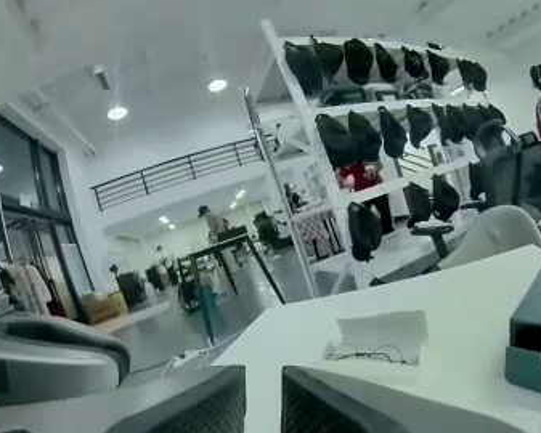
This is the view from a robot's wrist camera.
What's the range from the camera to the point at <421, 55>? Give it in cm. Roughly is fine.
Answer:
about 139 centimetres
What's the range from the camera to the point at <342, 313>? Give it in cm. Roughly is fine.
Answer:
about 57 centimetres
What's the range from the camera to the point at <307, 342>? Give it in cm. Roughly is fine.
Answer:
about 48 centimetres
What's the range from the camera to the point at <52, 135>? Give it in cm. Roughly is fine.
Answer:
about 485 centimetres
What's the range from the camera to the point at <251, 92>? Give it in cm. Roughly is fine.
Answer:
about 166 centimetres
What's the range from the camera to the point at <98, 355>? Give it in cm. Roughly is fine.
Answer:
about 10 centimetres
